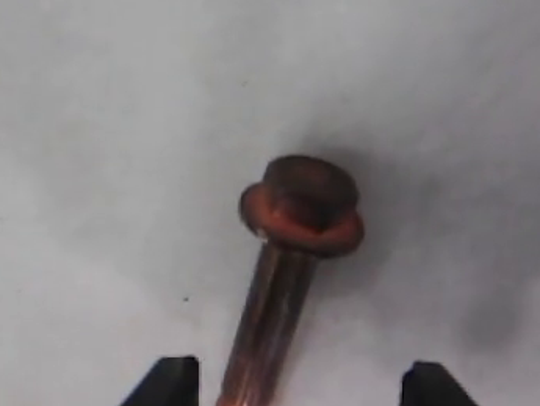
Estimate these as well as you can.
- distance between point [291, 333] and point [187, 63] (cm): 5.1
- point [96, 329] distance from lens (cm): 15.8
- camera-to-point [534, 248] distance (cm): 12.9
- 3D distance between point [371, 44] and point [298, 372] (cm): 6.4
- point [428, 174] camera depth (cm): 13.0
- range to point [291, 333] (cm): 13.8
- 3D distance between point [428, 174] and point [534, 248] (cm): 2.2
